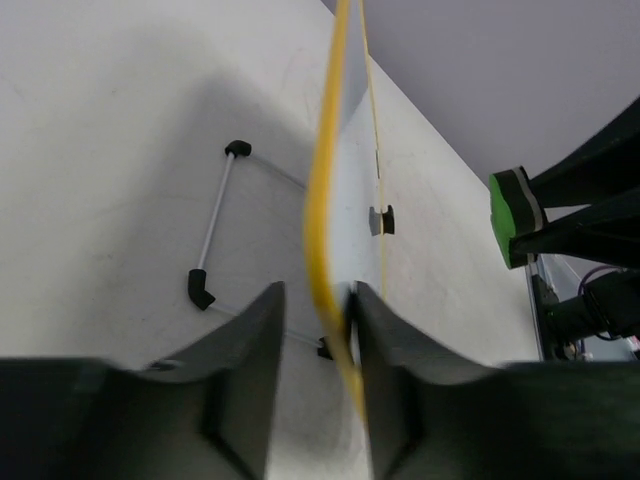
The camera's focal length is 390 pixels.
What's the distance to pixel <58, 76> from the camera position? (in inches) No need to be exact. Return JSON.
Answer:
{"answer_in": 10}
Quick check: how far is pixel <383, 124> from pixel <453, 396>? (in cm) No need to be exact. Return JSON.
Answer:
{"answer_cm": 57}
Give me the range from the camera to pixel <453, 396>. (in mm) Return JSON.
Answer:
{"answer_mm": 42}
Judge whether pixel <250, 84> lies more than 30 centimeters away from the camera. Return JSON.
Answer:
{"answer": true}
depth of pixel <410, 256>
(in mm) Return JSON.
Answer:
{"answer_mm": 440}
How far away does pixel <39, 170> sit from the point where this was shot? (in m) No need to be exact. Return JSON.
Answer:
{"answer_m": 0.22}
